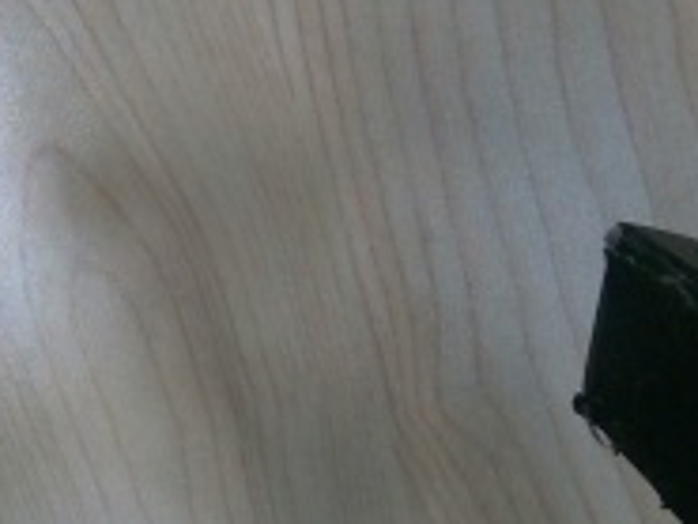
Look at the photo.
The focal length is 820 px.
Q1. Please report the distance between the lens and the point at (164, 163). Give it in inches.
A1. 5.5 in.

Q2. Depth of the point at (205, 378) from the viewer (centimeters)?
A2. It's about 15.1 cm away.

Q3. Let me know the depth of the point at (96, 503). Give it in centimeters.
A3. Depth: 15.2 cm.

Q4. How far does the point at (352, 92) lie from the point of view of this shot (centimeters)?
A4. About 14.6 cm from the camera.

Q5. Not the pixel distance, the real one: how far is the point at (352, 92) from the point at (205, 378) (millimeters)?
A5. Just about 59 mm.

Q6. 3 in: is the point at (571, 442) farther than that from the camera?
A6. yes

